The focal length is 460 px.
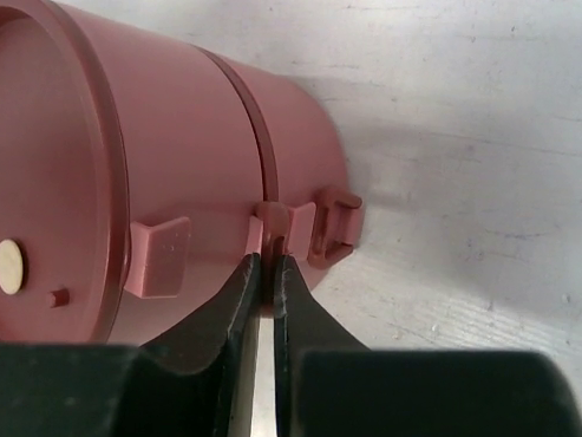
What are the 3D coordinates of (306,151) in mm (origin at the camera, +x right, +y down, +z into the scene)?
(7, -29, 204)

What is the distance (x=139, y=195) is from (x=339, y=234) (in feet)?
0.380

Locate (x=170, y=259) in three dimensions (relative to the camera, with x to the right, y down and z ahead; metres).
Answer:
(-0.036, 0.012, 0.137)

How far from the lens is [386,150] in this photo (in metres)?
0.227

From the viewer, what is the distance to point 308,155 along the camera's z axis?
204 millimetres

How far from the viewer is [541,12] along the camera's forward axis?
18.7 centimetres

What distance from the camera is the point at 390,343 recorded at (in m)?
0.230

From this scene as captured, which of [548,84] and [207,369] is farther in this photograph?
[548,84]

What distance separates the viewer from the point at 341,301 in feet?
0.802

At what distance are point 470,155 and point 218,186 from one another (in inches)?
4.58

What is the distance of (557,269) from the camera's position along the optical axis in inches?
7.40

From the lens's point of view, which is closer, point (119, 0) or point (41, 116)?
point (41, 116)

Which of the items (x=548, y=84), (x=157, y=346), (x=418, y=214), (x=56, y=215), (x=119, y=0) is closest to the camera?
(x=157, y=346)

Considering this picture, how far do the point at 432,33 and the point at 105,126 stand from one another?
15.7 centimetres

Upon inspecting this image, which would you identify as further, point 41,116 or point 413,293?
point 413,293

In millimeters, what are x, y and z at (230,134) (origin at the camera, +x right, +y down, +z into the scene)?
(-22, -30, 166)

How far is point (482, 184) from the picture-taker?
20.3cm

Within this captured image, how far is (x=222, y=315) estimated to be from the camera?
95mm

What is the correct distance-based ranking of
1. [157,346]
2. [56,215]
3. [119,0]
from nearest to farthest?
[157,346] < [56,215] < [119,0]

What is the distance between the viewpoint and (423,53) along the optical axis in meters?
0.215

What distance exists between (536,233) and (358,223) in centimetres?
7.9

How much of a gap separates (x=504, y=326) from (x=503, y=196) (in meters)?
0.056

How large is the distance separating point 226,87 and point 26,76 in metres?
0.070
